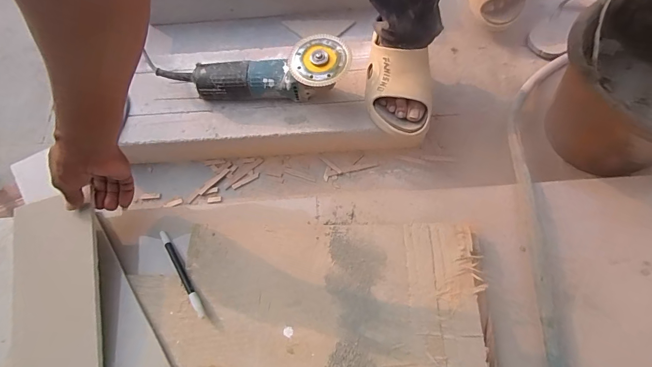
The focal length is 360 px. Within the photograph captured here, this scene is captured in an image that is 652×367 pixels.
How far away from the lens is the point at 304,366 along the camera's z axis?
449 mm

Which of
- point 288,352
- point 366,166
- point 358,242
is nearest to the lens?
point 288,352

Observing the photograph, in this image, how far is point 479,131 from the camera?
2.263ft

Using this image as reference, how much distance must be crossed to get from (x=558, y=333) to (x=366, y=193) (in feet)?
1.121

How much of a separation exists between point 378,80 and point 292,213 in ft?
0.878

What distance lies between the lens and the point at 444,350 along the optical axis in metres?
0.437

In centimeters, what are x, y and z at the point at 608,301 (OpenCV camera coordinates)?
(38.5, 16.1, 48.9)

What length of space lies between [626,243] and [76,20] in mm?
710

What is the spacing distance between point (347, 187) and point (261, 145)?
0.181 metres

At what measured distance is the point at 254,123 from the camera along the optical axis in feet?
2.047

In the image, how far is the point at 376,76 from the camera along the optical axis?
1.961ft

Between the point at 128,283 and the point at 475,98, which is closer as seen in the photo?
the point at 128,283

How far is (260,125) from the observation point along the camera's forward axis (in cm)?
62.2

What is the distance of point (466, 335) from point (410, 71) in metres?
0.398

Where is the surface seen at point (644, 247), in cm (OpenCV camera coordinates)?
(45.5, 9.1, 51.4)

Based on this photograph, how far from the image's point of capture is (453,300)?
0.457 metres

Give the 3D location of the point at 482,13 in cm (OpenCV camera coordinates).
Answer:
(32.5, -35.3, 75.5)

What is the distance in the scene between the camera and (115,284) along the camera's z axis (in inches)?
18.56

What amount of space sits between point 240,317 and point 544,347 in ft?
1.283

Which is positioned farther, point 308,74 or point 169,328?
point 308,74

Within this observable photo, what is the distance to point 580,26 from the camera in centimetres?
55.2

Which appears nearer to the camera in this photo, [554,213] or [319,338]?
[319,338]

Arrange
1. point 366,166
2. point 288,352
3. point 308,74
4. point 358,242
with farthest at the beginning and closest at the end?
point 366,166
point 308,74
point 358,242
point 288,352
